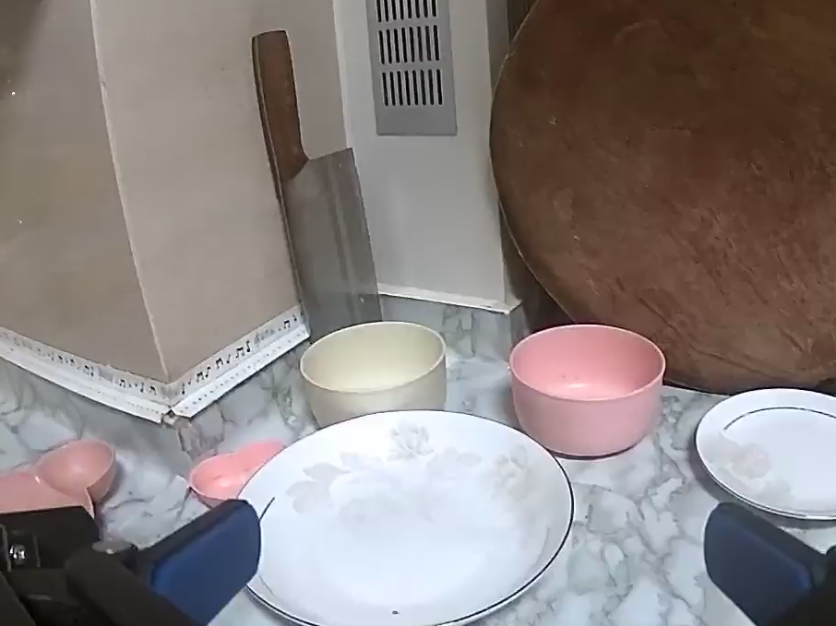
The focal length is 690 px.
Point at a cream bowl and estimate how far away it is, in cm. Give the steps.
Location: (374, 365)
Edges: (303, 380), (444, 361)
Span in pixels = sqrt((444 - 303)^2 + (380 - 361)^2) = 142 px
Actual span ≈ 11.3 cm
Distance = focal length * actual span / span in pixels = 690 * 11.3 / 142 = 54.9 cm
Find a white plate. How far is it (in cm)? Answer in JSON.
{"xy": [800, 453], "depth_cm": 45.9}
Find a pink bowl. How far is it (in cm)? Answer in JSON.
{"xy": [579, 373], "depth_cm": 54.8}
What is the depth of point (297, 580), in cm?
37.7
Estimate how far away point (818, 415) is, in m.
0.489
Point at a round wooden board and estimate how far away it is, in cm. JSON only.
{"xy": [743, 136], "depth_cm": 43.9}
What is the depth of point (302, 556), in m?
0.396
